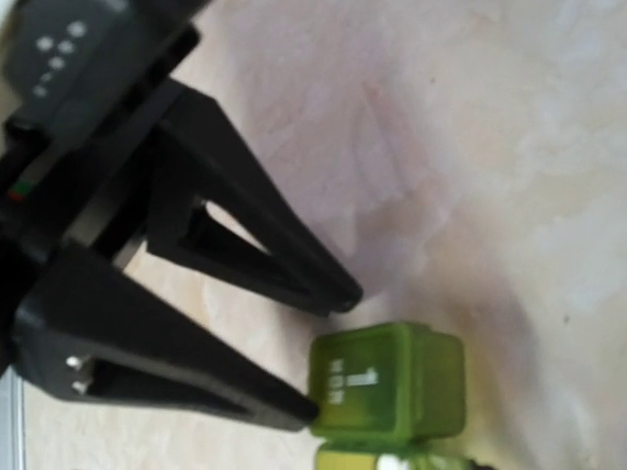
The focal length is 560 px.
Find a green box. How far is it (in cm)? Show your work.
Location: (387, 382)
Edges: (384, 324), (389, 445)
Span in the image = √((389 − 384)² + (445 − 324)²) = 121 px
Real span ≈ 2.9 cm
Distance from the camera = focal length × real span ÷ span in the image = 560 × 2.9 ÷ 121 = 13.4 cm
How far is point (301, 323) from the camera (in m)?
0.19
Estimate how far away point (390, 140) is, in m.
0.19
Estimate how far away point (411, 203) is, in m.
0.17
